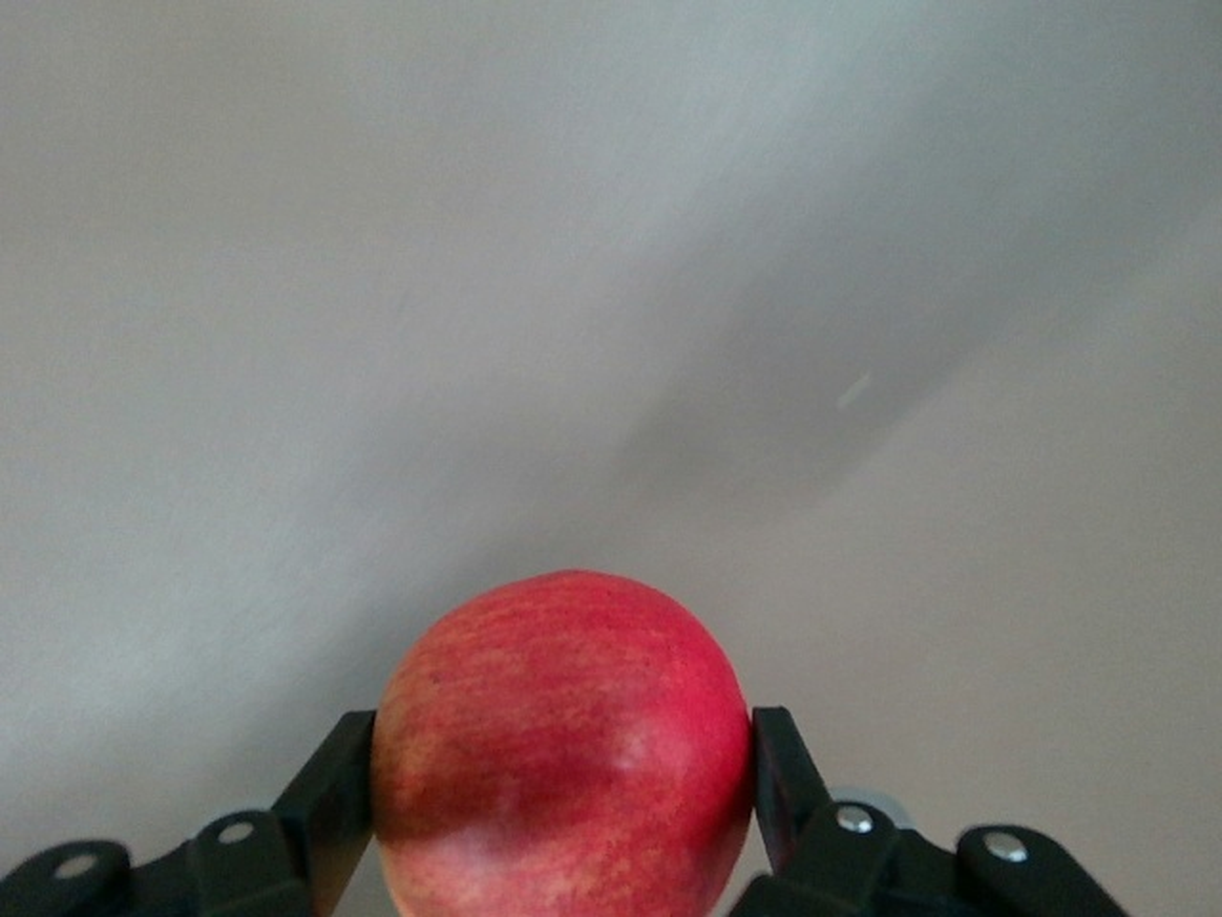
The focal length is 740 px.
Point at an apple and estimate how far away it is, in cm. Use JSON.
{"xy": [562, 759], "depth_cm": 12.0}
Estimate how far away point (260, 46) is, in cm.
24.9
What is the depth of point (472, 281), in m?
0.265
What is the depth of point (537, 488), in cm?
28.1
